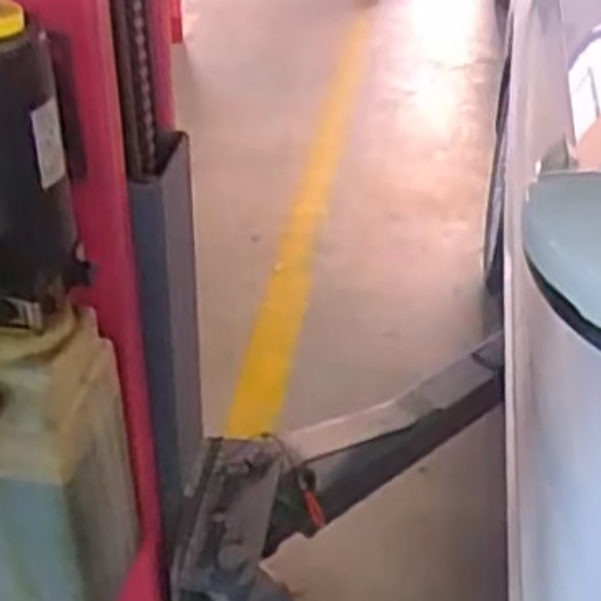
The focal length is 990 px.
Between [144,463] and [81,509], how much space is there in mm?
292

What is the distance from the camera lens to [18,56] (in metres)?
0.92

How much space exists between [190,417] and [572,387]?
82.6cm

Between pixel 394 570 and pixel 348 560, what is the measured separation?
0.10 metres

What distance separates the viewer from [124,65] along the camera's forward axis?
116.2 cm

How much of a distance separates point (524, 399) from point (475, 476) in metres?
0.31

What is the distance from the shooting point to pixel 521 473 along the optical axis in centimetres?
201.2

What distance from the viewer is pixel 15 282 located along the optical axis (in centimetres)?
96.7

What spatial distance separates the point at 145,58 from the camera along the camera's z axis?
1.20m

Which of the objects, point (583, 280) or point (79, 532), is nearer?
point (583, 280)

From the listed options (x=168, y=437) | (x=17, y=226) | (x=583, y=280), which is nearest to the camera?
(x=583, y=280)

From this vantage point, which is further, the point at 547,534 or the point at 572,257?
the point at 547,534

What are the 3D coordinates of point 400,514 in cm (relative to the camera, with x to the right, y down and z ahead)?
(22.5, 48.0, 219.3)

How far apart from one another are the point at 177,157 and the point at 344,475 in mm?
783

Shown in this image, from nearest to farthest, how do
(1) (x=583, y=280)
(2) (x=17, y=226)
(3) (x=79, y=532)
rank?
(1) (x=583, y=280)
(2) (x=17, y=226)
(3) (x=79, y=532)

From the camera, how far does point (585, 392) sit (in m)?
1.89

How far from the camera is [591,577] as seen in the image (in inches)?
70.93

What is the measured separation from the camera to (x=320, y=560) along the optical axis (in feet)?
6.62

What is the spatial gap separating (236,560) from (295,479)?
0.30 metres

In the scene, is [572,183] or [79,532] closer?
[572,183]

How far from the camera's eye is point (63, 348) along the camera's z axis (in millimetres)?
1036

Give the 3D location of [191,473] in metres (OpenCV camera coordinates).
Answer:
(-0.165, 0.263, 1.502)

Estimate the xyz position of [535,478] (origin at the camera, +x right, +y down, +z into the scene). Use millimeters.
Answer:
(479, 361, 1985)
